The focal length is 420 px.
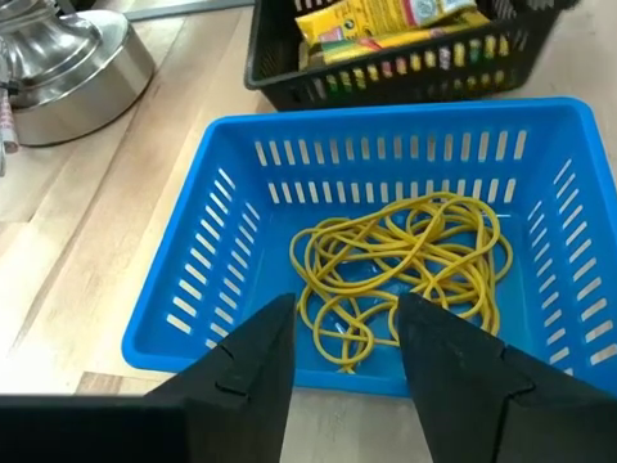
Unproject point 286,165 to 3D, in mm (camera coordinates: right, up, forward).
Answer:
(-11, 31, 198)

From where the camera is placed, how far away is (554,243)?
0.156 metres

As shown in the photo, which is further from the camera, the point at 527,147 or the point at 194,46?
the point at 194,46

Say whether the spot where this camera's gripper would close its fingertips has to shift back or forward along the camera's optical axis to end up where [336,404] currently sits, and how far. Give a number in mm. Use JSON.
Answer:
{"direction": "forward", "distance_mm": 55}

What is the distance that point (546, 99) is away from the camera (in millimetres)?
155

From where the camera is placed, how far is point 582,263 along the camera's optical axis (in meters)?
0.136

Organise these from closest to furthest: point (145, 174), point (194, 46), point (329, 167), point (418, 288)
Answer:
point (418, 288) → point (329, 167) → point (145, 174) → point (194, 46)

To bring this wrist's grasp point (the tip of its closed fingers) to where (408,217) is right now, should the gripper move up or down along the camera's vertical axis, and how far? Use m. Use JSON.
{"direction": "up", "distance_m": 0.026}

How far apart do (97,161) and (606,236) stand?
11.34 inches

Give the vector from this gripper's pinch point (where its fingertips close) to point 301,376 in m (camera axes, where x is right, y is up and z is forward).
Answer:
(-0.013, -0.020, 0.007)

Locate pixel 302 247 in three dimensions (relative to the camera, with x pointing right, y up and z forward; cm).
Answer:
(-0.3, -0.8, 20.6)

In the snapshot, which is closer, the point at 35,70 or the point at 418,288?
the point at 418,288

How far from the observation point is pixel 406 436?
153 millimetres

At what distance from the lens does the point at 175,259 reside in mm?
156

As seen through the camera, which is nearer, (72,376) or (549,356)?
(549,356)

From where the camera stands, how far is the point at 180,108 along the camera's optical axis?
299mm

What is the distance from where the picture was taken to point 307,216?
21.5 centimetres

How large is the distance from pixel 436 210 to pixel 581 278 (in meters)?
0.066

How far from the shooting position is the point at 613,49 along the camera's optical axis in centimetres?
24.3

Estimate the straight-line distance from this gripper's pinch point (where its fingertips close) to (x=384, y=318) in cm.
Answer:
7.2

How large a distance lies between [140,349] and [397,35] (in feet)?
0.655

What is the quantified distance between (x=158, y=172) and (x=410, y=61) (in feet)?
0.538

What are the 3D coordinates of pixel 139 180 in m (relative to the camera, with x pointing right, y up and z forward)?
(-0.107, 0.032, 0.264)

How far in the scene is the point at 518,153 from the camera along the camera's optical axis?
171 mm

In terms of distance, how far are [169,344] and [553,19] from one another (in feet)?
0.699

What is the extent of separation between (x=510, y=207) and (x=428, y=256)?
50 mm

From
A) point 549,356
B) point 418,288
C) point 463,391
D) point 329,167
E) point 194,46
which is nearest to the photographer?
point 463,391
